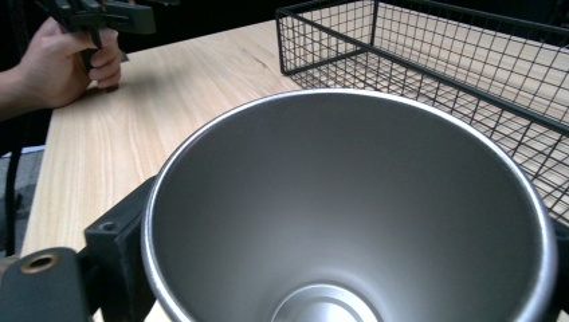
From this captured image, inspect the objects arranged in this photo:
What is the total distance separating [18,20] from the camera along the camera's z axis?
1.069 ft

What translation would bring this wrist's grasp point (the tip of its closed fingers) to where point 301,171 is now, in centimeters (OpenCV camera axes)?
(-0.3, -0.3, -1.5)

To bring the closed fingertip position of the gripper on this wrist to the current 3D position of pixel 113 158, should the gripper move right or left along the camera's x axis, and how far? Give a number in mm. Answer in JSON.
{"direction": "left", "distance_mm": 166}

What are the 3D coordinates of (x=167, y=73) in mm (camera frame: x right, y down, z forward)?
(-165, -124, 411)

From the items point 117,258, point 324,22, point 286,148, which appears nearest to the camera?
point 117,258

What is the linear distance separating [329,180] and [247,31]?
49.9 centimetres

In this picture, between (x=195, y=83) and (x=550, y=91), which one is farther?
(x=195, y=83)

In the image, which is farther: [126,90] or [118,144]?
[126,90]

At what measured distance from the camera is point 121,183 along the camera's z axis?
0.792 ft

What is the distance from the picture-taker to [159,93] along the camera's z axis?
14.30 inches

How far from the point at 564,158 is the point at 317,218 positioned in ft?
0.741

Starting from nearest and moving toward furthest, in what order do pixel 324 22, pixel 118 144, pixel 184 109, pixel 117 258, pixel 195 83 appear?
pixel 117 258 < pixel 118 144 < pixel 184 109 < pixel 195 83 < pixel 324 22

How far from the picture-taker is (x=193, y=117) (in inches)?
12.27

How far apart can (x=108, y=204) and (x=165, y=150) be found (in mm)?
68

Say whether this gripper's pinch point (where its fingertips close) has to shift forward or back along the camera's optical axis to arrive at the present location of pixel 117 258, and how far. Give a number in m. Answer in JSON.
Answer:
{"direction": "back", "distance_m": 0.054}

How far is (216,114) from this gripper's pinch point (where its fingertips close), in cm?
22.3

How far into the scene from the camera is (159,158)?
0.856 feet

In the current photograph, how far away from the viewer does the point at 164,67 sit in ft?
1.397

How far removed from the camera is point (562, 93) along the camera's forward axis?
0.944 ft

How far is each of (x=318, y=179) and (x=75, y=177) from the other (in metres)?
0.245

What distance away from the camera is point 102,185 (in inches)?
9.46

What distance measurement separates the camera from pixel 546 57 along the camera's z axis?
355 mm

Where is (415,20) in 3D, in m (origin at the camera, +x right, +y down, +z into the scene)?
(0.228, -0.243, 0.503)

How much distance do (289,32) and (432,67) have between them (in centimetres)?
25.4

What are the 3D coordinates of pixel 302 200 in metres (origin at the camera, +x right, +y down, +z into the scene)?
(0.006, 0.014, 0.101)

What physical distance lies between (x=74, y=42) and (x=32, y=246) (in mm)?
215
